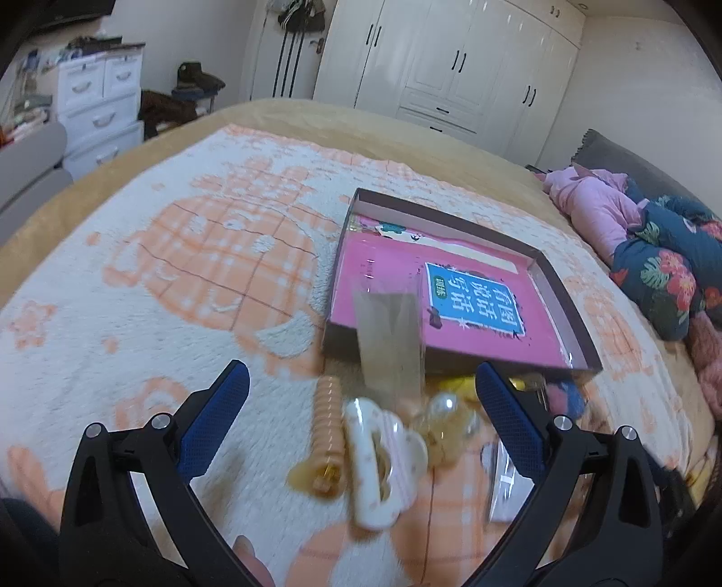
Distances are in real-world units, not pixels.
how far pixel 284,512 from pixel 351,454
It comes to 53 mm.
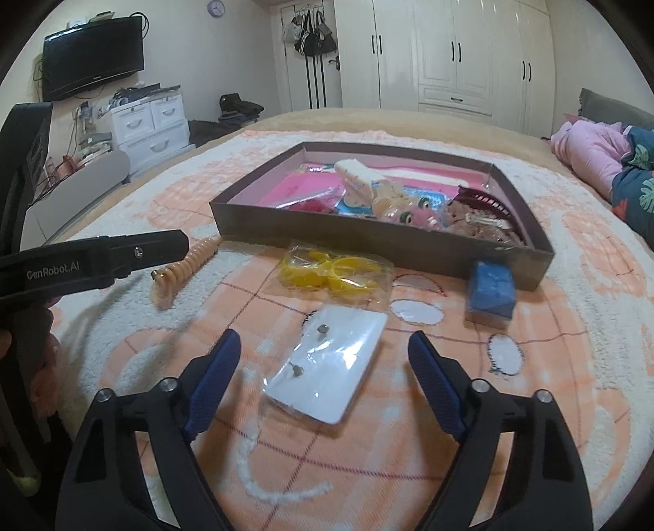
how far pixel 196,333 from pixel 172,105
It comes to 1709 mm.
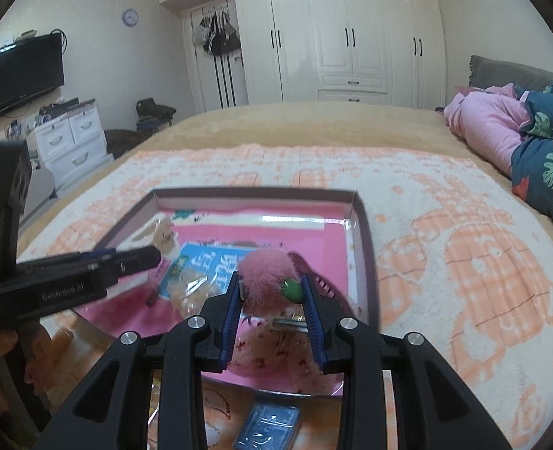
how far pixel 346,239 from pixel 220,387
It comes to 199 mm.
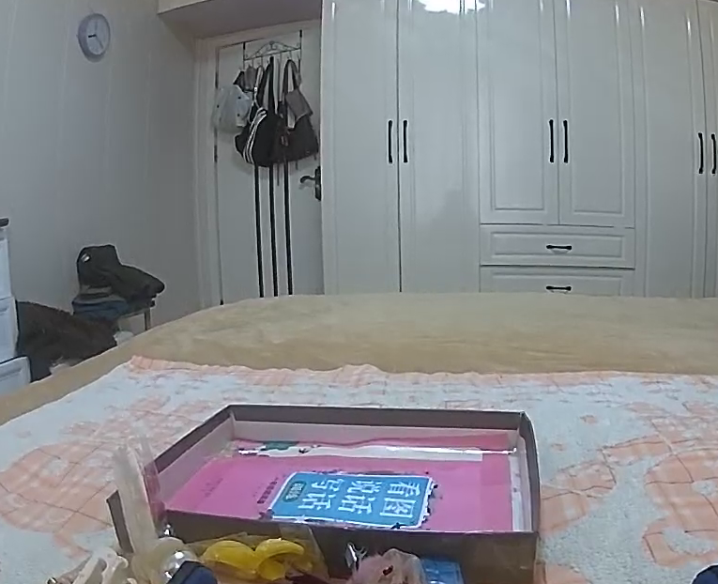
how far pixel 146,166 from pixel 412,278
It comes to 1652 mm.
